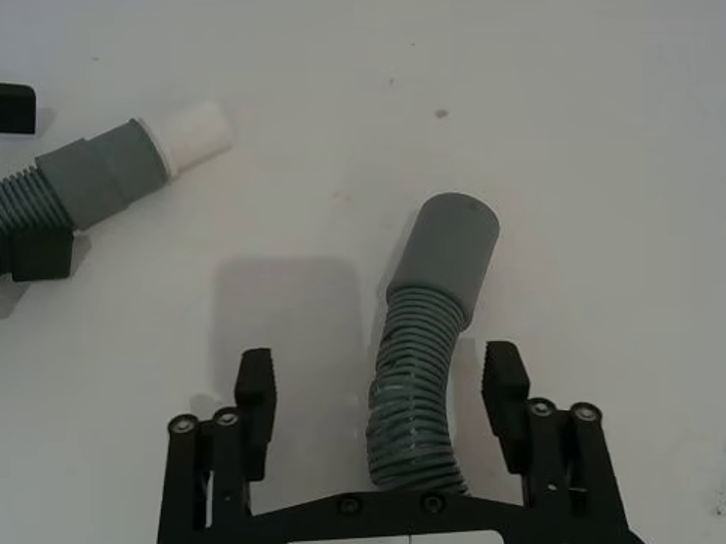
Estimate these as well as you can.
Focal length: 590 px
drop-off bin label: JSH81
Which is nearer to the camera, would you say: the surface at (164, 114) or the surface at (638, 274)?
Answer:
The surface at (638, 274)
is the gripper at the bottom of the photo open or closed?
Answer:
it's open
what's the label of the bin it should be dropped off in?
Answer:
JSH81
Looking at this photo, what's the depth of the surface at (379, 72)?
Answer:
Approx. 23.3 cm
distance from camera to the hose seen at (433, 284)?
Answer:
Approx. 15.7 cm
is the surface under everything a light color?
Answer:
yes, it is
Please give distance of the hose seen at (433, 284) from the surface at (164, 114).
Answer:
Approx. 12.8 cm
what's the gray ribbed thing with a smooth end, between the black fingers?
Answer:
a corrugated hose
